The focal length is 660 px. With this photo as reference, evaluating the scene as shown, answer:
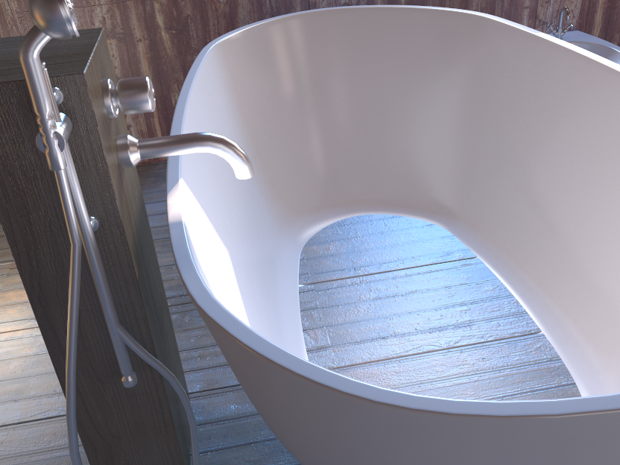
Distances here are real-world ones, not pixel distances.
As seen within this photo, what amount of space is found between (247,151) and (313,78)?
17.0 inches

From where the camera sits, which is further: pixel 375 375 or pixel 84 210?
pixel 375 375

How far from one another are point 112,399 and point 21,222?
0.42 metres

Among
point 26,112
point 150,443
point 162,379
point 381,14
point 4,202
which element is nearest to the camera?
point 26,112

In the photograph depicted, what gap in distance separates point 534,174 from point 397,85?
2.19 ft

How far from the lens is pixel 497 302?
6.41 ft

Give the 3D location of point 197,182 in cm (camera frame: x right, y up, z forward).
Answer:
(-26, 11, 151)

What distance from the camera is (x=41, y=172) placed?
3.42 ft

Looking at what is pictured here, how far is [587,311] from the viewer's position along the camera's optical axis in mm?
1750

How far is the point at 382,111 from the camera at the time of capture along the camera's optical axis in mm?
2464

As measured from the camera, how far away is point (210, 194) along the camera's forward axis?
5.33ft

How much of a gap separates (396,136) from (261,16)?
0.78m

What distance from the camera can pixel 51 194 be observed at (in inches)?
42.0

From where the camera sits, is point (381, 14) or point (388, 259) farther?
point (381, 14)

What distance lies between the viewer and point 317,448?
3.39ft

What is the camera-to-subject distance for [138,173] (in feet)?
9.38

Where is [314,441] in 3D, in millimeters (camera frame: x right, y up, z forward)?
(6, -322, 1017)

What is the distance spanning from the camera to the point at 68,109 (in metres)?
1.00

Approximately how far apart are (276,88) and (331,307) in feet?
2.78

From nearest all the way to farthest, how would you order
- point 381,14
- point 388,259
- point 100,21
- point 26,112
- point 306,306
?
point 26,112 → point 306,306 → point 388,259 → point 381,14 → point 100,21

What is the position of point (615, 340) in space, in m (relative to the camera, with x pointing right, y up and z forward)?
(0.76, -0.27, 1.63)

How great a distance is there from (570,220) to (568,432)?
1.18 metres

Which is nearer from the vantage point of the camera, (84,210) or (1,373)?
(84,210)
